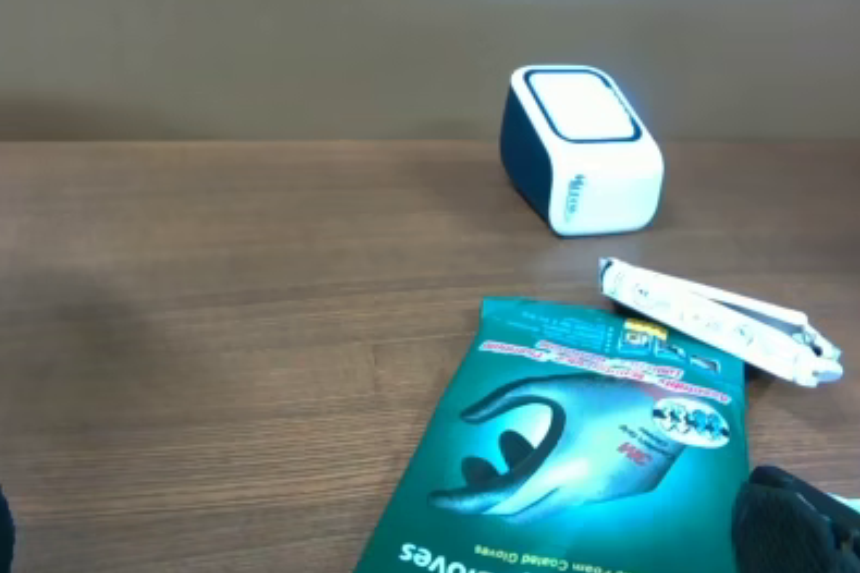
**how wide would u say the white barcode scanner is
A rough figure will do.**
around 4 inches

**Which is farther from the spot the photo was taken from, the white barcode scanner or the packet at [551, 547]?**
the white barcode scanner

